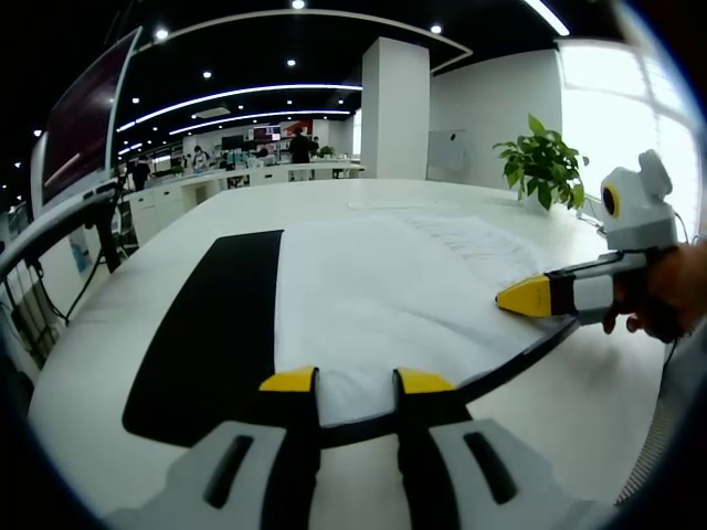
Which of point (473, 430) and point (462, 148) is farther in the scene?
point (462, 148)

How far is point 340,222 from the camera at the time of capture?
1.215ft

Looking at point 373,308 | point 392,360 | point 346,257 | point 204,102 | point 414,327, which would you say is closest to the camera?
point 392,360

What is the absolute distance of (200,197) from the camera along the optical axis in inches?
91.89

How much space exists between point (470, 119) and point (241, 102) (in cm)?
546.1

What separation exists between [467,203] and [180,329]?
708 millimetres

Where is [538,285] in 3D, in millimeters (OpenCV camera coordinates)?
(130, 14, 128)

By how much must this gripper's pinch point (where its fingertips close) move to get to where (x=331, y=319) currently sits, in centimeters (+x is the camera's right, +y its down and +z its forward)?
(-2.1, -1.9, 4.8)

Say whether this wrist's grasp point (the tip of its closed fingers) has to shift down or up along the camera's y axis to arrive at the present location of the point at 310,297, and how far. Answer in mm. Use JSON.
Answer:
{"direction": "up", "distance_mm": 32}

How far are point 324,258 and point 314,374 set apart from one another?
161mm

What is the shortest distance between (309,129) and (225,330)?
22.751ft

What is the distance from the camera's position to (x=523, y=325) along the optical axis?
0.141 metres

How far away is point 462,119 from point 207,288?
145.55 inches

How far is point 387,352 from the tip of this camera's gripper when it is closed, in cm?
2.5

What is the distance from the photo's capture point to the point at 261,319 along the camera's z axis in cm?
16.4

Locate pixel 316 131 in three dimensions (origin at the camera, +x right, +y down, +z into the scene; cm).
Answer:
(-114.5, -382.6, 583.4)

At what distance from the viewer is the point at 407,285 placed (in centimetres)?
20.1

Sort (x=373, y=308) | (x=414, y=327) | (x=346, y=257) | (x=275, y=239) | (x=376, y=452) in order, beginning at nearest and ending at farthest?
(x=376, y=452)
(x=414, y=327)
(x=373, y=308)
(x=346, y=257)
(x=275, y=239)

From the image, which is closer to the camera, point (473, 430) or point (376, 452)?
point (473, 430)

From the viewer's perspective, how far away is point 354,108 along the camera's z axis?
5.605 meters

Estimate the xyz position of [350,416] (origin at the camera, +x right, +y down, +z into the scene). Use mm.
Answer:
(-3, 75, 97)

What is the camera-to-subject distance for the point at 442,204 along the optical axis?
564 mm

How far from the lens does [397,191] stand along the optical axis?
719 millimetres

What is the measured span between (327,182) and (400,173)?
2163mm

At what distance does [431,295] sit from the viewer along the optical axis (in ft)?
0.608

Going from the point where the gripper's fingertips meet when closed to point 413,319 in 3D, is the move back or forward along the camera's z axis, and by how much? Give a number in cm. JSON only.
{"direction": "forward", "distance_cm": 4.5}

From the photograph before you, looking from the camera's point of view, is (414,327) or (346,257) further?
(346,257)
